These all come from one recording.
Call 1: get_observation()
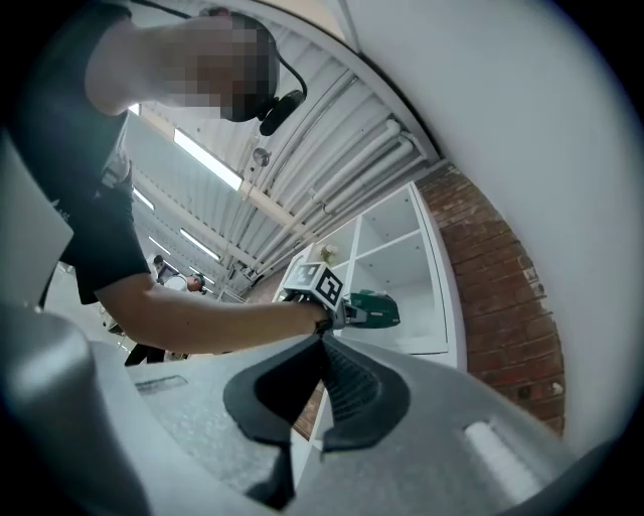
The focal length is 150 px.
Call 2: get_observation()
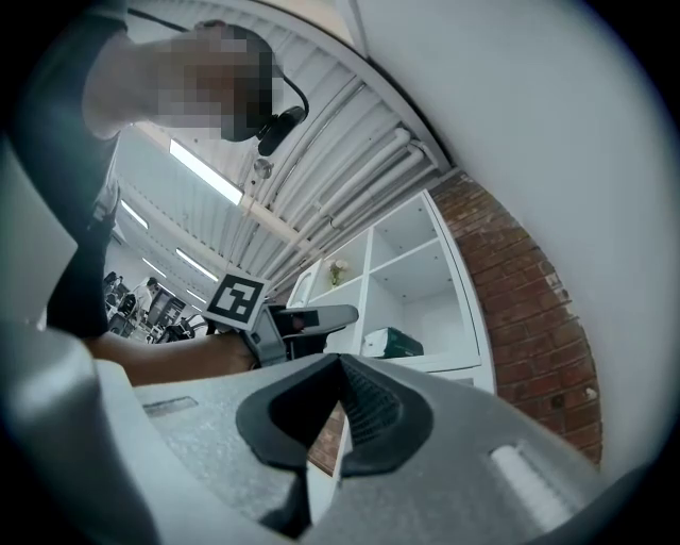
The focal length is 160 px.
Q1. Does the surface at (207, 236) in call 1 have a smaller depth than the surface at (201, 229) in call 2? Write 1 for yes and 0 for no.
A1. 0

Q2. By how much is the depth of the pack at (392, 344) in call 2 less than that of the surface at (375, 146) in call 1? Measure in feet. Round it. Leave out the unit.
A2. 2

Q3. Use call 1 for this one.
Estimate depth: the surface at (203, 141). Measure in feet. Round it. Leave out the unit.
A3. 5

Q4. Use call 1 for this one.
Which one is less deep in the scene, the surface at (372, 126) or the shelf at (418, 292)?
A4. shelf at (418, 292)

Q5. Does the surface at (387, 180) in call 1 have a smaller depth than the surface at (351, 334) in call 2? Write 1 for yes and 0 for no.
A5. 0

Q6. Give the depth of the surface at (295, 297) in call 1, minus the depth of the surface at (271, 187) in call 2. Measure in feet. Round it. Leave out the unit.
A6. -5

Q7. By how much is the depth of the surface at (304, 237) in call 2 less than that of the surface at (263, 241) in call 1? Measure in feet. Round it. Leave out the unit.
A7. 4

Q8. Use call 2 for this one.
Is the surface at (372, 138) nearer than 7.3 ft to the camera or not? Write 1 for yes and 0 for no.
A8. 1

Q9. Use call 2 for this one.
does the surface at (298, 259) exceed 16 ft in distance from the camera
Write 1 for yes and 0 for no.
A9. 0

